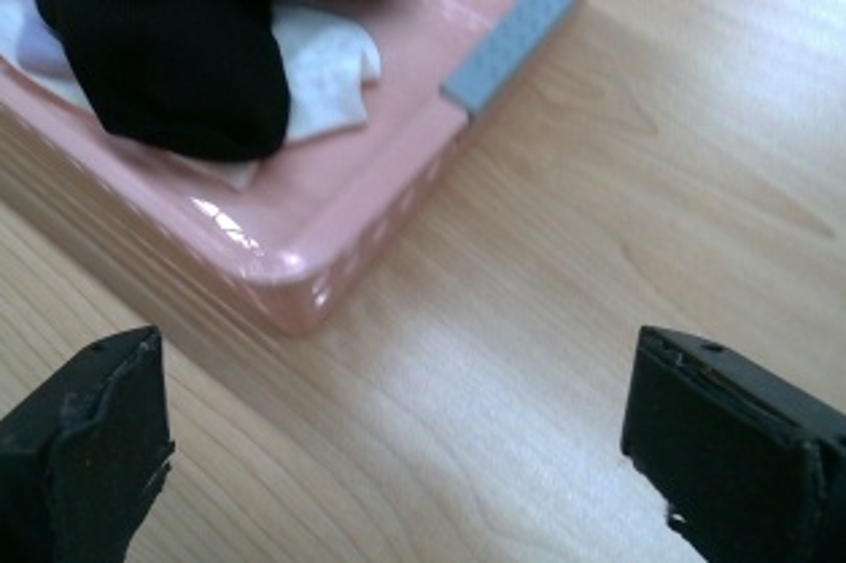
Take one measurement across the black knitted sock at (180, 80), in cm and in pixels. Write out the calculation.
True size: about 7.2 cm
Edge pixels: (79, 80), (284, 80)
Size in pixels = 284 - 79 = 205 px
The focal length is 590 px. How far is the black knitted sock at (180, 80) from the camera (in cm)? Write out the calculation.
Depth = focal length * true size / size in pixels = 590 * 7.2 / 205 = 20.7 cm
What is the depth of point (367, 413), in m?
0.202
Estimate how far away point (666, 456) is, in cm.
8.6
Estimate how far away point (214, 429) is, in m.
0.203
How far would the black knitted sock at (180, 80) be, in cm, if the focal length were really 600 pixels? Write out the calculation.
Depth = focal length * true size / size in pixels = 600 * 7.2 / 205 = 21.1 cm
